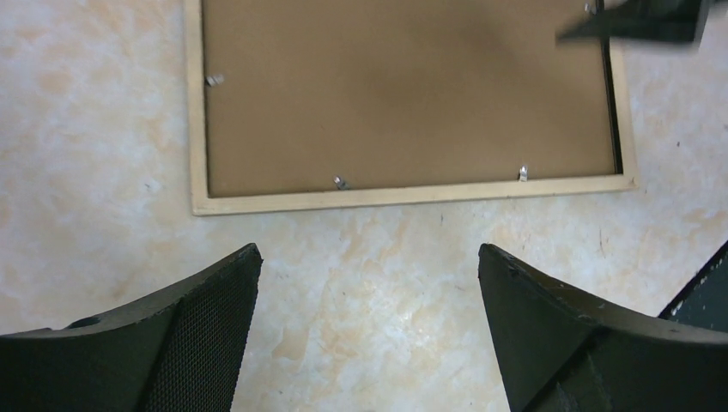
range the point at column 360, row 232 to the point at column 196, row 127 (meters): 0.189
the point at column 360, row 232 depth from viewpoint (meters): 0.367
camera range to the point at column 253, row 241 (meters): 0.358
